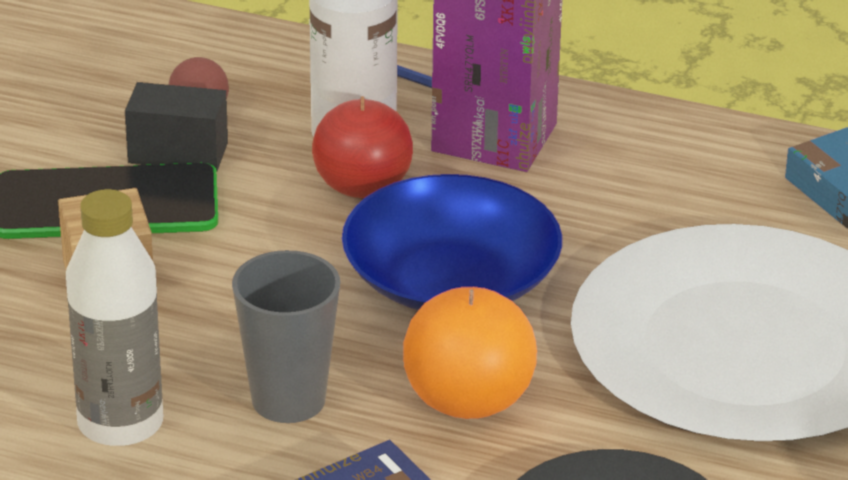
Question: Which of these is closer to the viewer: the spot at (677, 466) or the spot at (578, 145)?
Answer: the spot at (677, 466)

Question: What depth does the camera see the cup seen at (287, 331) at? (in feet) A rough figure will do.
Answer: 6 feet

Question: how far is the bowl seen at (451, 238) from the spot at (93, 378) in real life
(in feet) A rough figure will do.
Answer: 1 foot

